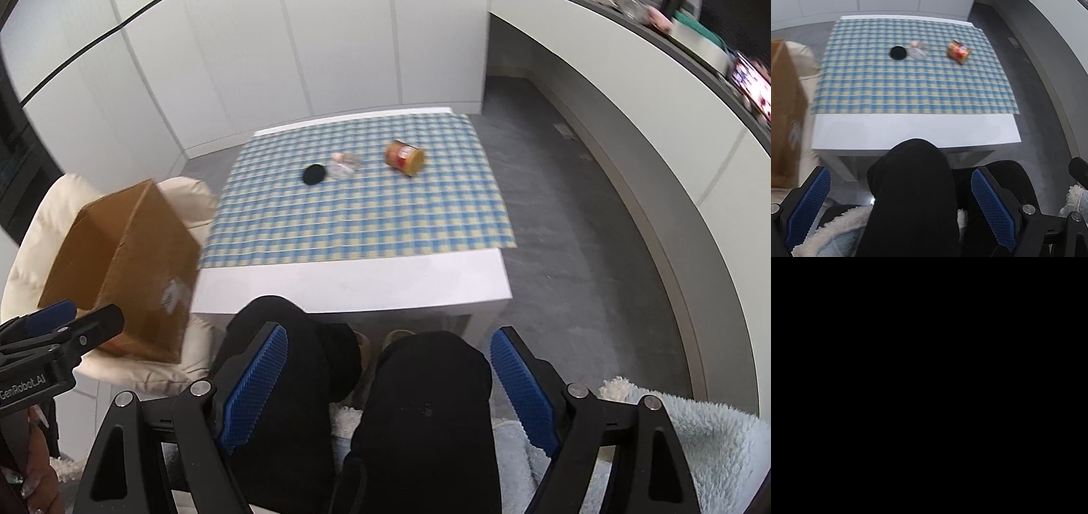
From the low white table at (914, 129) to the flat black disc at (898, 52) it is 25.2 cm.
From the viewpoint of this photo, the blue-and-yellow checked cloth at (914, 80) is 51.1 cm away.
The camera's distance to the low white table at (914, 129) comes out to 44.8 cm.
